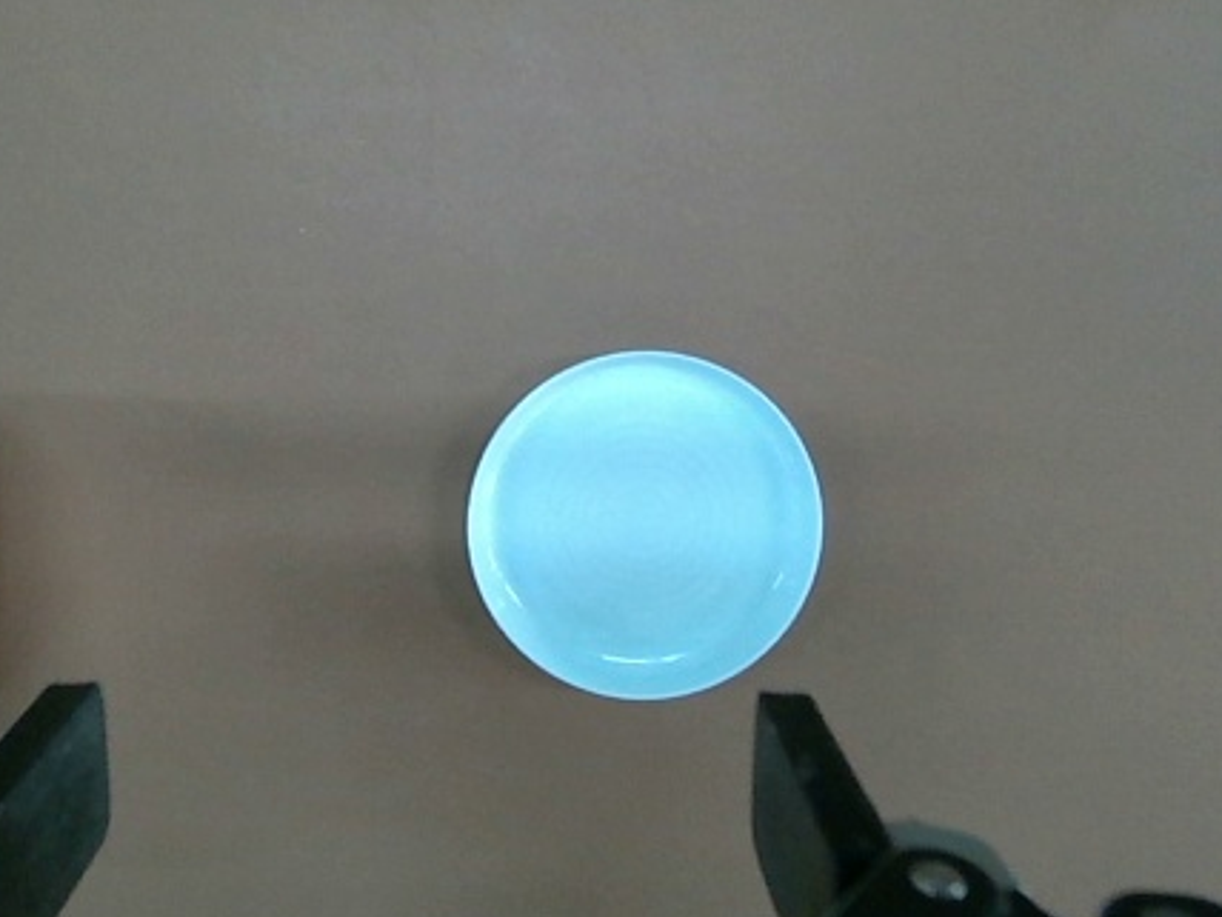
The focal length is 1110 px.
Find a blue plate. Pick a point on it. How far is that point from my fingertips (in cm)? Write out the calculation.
Where the fingertips would meet: at (439, 718), depth ~ 16.4 cm
Blue plate: at (649, 498), depth ~ 58.8 cm
Forward = object depth - fingertip depth = 58.8 - 16.4 = 42.4 cm
Right of the fingertips ~ 8.4 cm
Down from the fingertips ~ 3.7 cm
Straight-line distance = sqrt(forward**2 + right**2 + down**2) = sqrt(42.4**2 + 8.4**2 + 3.7**2) = 43.4 cm
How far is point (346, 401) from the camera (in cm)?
59.2
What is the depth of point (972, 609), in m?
0.597
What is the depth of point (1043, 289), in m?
0.588
